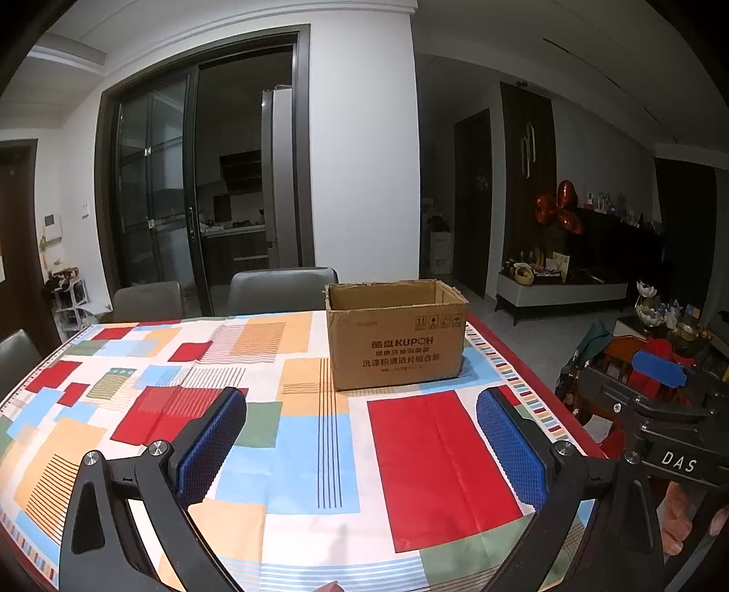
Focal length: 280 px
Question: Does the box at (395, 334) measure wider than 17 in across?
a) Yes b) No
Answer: b) No

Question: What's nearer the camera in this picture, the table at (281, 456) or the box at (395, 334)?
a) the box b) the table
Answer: b) the table

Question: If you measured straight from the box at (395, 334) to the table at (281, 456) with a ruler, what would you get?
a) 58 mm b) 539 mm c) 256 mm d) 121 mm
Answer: c) 256 mm

